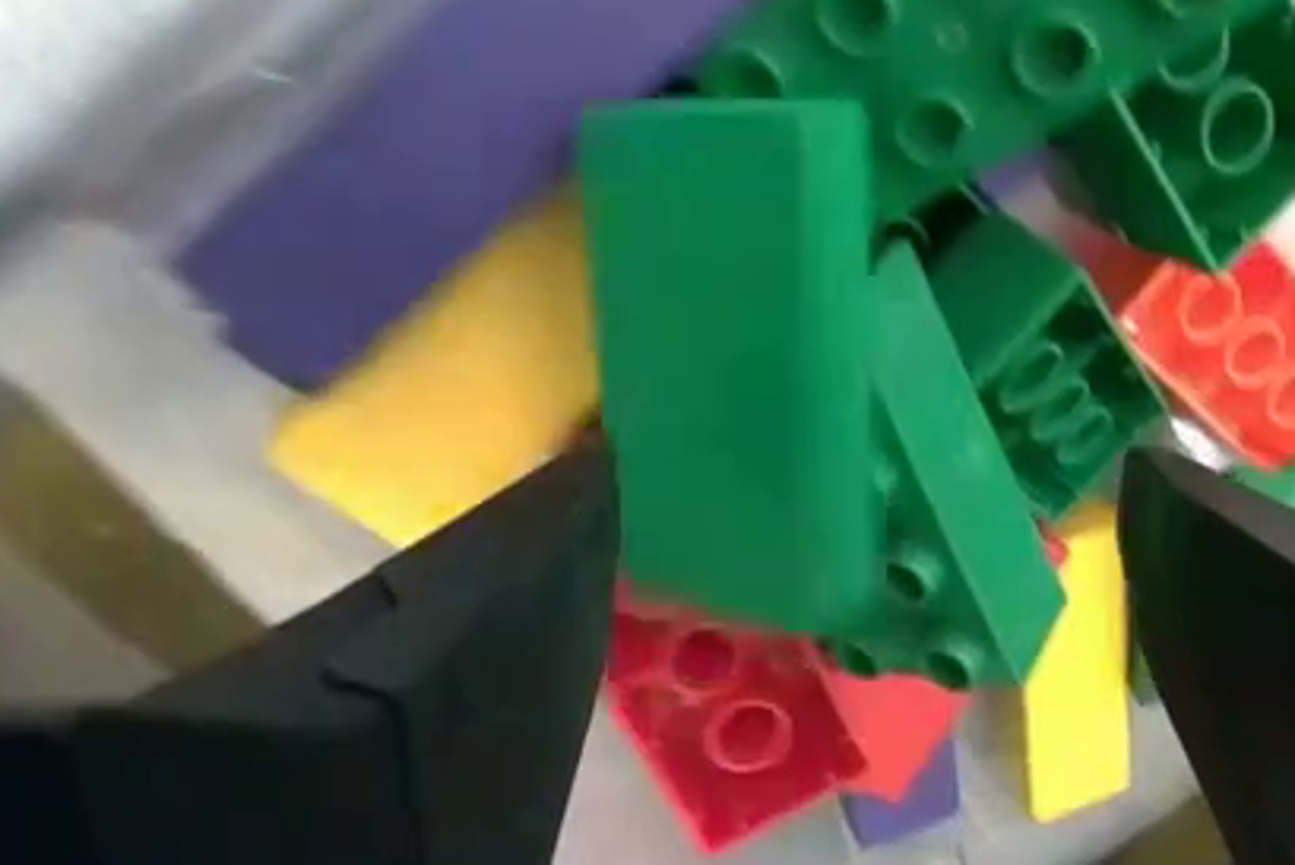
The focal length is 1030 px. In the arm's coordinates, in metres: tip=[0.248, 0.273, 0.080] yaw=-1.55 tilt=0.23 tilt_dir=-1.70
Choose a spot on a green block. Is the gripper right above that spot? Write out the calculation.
Green block: at (720, 346)
Going straight down, the gripper lands at: (852, 430)
Offset right in the picture ≈ -0.014 m
Offset up in the picture ≈ 0.009 m
Picture right, in the arm's axes = (cos(yaw), sin(yaw)) = (cos(-1.55), sin(-1.55)) = (0.021, -1.000)
Picture up, in the arm's axes = (-sin(yaw), cos(yaw)) = (1.000, 0.021)
Move = offset right × picture right + offset up × picture up = -0.014 × (0.021, -1.000) + 0.009 × (1.000, 0.021) = (0.009, 0.014) m
Target = tip + move = (0.248, 0.273) + (0.009, 0.014) = (0.257, 0.287) m
Length of the move = √(0.009² + 0.014²) = 0.017 m
Lined up (within 0.02 m)? 0.017 < 0.02, so yes
